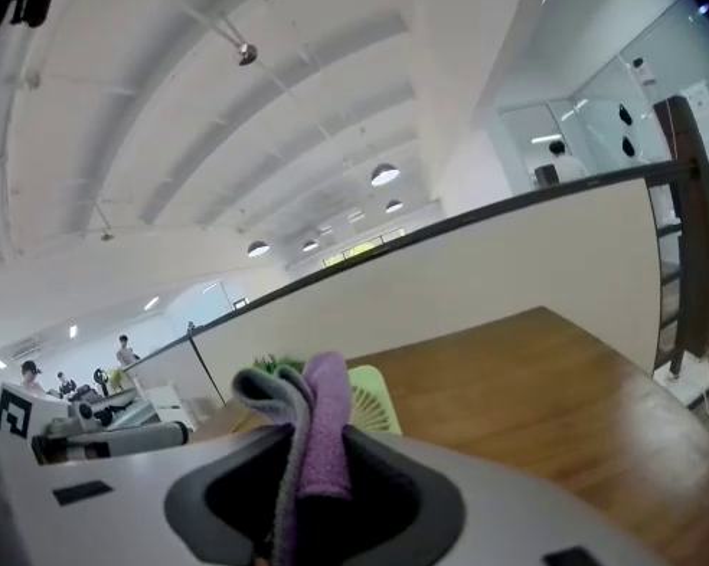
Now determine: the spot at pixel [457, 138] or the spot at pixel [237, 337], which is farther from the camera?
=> The spot at pixel [457, 138].
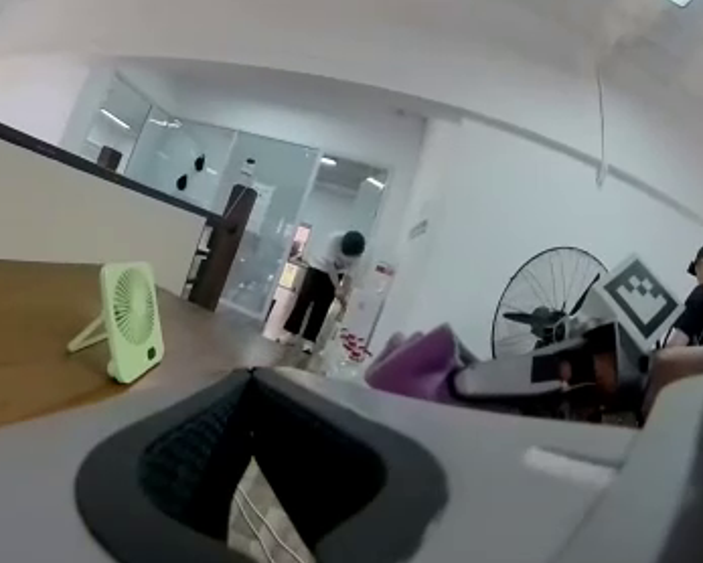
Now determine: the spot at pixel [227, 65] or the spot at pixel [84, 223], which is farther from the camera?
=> The spot at pixel [227, 65].
